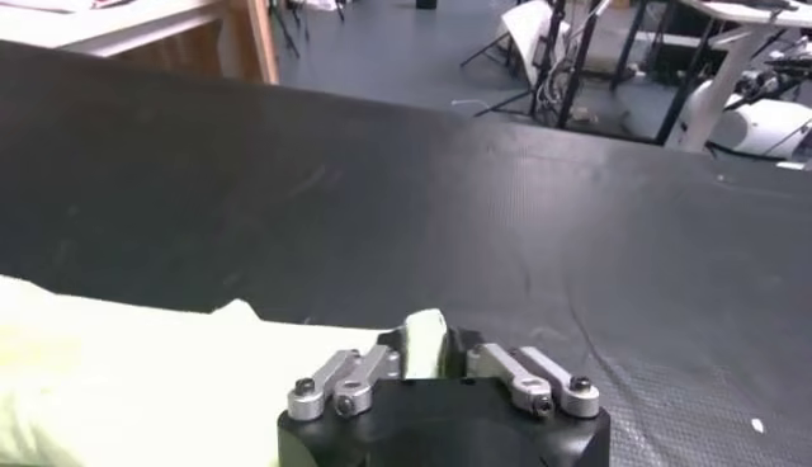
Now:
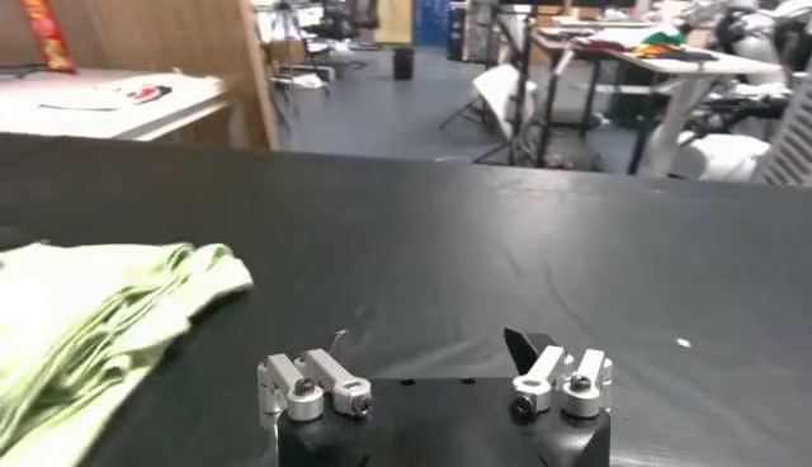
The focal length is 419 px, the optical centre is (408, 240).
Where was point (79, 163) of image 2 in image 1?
[1, 75]
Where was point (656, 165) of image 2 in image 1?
[694, 131]
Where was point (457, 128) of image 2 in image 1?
[478, 68]
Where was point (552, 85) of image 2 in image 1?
[589, 28]
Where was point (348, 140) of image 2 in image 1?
[360, 72]
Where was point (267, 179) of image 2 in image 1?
[228, 118]
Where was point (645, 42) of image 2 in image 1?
out of view
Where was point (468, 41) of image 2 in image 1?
out of view
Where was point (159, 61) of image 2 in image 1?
out of view
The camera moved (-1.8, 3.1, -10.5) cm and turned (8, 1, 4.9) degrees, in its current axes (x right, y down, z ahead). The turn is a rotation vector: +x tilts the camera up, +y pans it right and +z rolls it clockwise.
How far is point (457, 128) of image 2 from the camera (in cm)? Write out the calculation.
In image 1: (478, 68)
Lens distortion: small
With the camera's turn undone = (478, 68) rotated by (-8, -1, -4.9) degrees = (456, 129)
Shift in x = 456 - 457 = -1 px, too small to triangulate
Depth by eye ≈ 337.5 cm
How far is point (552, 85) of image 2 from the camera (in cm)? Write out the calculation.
In image 1: (589, 28)
Lens distortion: small
With the camera's turn undone = (589, 28) rotated by (-8, -1, -4.9) degrees = (555, 85)
Shift in x = 555 - 552 = 3 px, too small to triangulate
Depth by eye ≈ 198.9 cm
